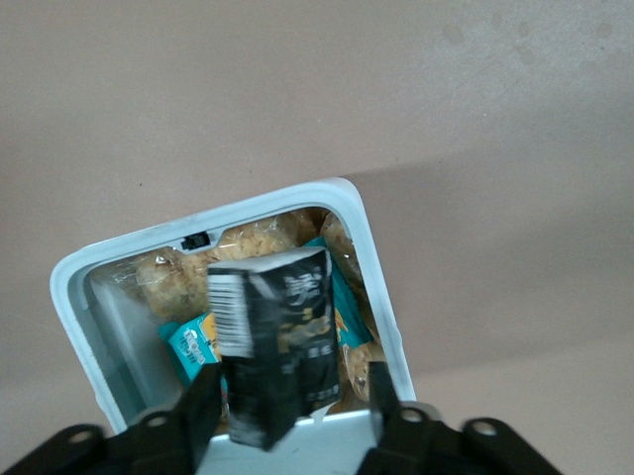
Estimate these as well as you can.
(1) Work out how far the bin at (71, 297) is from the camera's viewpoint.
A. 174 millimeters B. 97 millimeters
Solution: A
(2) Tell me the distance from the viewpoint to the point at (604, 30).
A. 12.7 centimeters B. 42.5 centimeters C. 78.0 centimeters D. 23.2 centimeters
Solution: D
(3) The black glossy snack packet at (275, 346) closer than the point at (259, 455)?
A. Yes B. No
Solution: A
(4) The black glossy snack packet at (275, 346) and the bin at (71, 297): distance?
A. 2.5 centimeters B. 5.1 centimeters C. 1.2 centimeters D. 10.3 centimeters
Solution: D
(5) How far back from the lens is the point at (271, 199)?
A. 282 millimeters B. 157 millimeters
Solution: B
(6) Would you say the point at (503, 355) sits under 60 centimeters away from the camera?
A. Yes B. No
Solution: A
